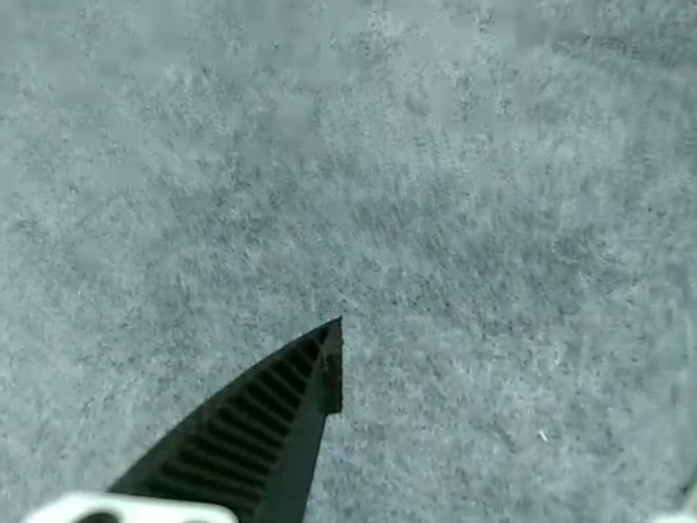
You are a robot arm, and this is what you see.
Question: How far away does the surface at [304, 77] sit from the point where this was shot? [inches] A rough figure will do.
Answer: 8

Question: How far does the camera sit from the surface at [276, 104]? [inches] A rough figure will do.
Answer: 8

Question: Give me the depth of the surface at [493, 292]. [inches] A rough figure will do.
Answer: 7

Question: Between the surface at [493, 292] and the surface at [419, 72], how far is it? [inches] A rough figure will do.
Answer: 3

